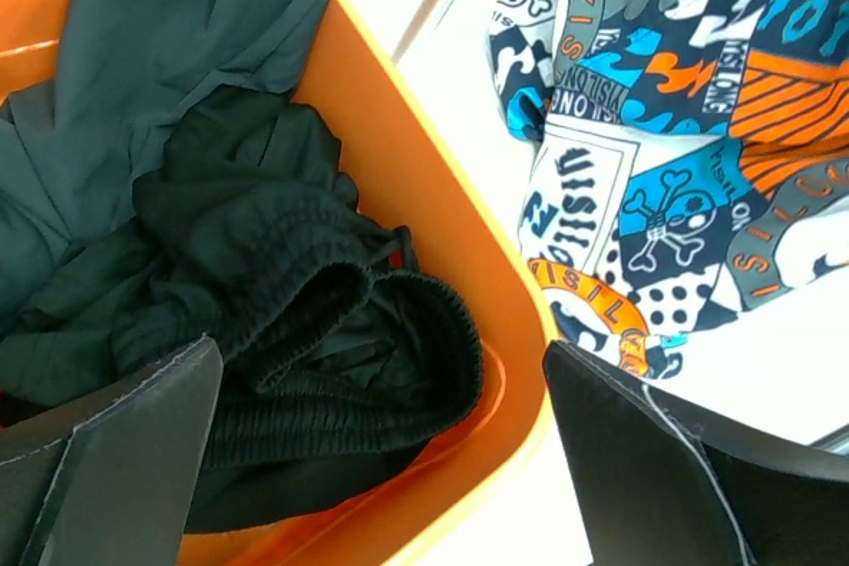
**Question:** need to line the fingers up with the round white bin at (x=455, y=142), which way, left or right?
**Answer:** Round white bin not found

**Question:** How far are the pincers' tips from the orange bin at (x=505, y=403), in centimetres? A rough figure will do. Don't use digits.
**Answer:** Seventeen centimetres

